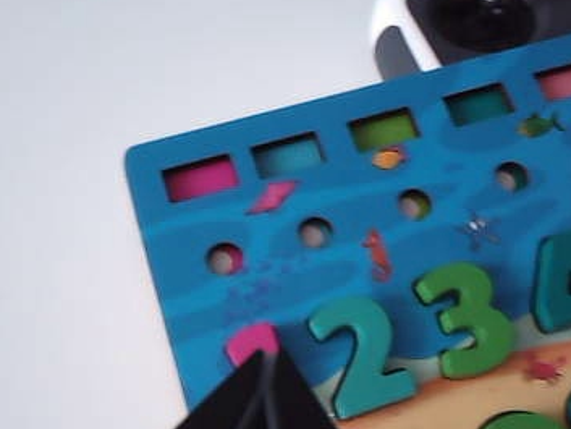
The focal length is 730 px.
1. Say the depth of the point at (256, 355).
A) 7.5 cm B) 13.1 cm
B)
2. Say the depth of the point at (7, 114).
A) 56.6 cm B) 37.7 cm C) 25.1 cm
B)
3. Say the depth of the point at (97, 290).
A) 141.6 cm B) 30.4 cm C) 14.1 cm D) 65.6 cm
B)
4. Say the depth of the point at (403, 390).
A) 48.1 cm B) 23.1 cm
B)
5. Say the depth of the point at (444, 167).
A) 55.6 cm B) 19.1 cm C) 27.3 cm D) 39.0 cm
C)
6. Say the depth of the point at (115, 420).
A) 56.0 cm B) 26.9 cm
B)
